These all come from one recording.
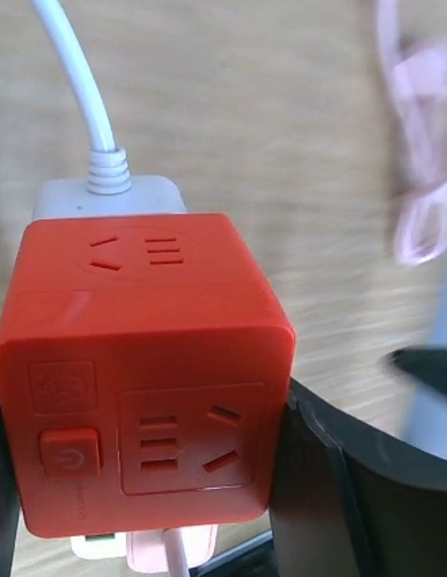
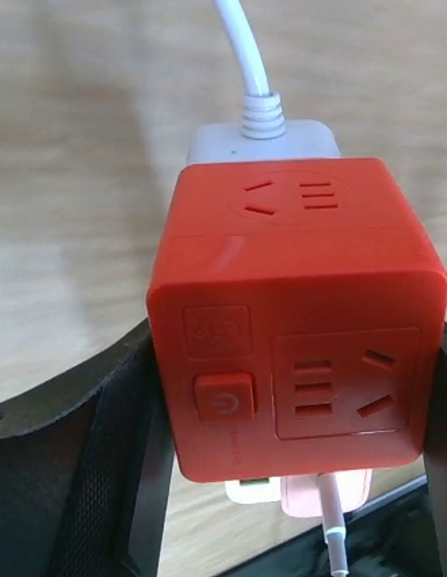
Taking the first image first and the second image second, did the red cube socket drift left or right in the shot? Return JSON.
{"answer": "right"}
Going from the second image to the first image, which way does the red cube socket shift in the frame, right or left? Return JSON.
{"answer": "left"}
